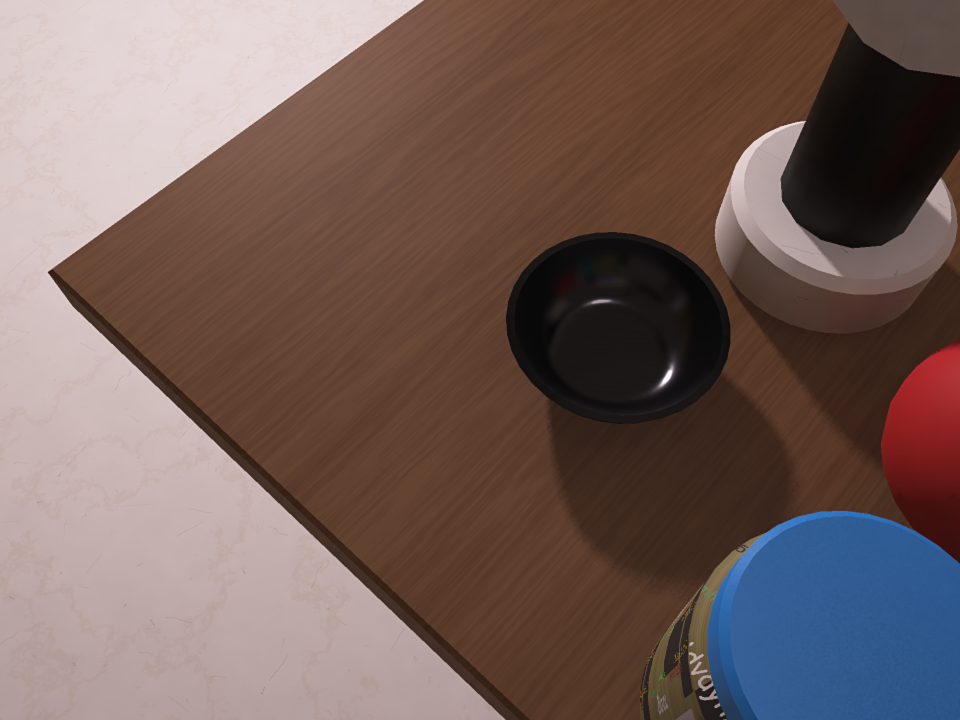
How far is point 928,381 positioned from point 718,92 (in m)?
0.190

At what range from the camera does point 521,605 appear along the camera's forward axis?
298mm

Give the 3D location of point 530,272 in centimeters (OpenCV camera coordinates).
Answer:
(1.9, -3.3, 33.5)

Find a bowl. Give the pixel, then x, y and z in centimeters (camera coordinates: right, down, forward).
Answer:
(618,327), at (5.4, -1.3, 34.7)

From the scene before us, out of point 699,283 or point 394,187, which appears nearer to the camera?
point 699,283

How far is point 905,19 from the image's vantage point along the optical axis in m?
0.239

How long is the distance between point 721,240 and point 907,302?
0.073 metres

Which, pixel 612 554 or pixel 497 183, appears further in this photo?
pixel 497 183

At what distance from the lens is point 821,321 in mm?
340

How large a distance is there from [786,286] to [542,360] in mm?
94

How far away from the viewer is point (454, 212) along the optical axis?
1.245 ft

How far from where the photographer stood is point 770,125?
15.89 inches

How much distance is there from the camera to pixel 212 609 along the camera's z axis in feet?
3.135

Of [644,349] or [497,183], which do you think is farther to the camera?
[497,183]

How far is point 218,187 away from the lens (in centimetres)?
38.6

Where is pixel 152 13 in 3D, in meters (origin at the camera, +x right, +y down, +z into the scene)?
(-0.517, -0.547, 1.413)

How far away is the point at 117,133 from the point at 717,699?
1.294 meters

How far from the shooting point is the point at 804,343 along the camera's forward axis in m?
0.348
